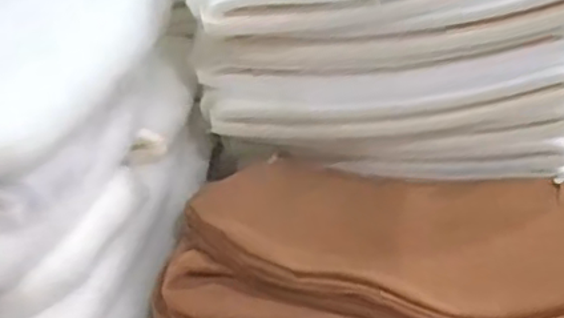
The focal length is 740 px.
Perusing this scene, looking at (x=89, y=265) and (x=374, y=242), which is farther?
(x=374, y=242)

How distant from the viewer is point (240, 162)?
1065 millimetres

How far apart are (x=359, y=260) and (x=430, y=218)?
0.109 meters

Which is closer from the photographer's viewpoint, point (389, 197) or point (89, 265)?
point (89, 265)

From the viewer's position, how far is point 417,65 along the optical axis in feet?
2.846

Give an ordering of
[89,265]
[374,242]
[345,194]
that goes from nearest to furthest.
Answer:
[89,265] < [374,242] < [345,194]

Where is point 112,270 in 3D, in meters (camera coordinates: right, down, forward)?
(-0.171, 0.113, 0.774)

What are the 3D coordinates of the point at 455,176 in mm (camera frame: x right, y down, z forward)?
(217, 22, 919)

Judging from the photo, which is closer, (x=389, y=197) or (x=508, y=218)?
(x=508, y=218)

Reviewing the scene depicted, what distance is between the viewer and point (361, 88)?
89.1cm

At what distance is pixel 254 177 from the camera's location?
96.1 centimetres

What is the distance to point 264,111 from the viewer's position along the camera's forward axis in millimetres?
908

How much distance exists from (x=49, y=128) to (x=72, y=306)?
0.626 ft

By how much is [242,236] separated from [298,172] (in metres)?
0.146

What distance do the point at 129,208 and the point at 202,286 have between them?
0.419 ft

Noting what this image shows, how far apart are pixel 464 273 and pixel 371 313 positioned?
0.111 metres

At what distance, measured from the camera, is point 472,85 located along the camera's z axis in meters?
0.862

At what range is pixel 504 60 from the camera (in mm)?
845

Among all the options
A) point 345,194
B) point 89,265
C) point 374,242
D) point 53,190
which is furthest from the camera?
point 345,194

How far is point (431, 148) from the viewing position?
909mm

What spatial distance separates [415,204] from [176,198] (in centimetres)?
29.2

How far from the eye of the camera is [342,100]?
90.2 centimetres

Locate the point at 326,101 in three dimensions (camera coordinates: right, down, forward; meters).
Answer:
(0.055, -0.070, 0.903)
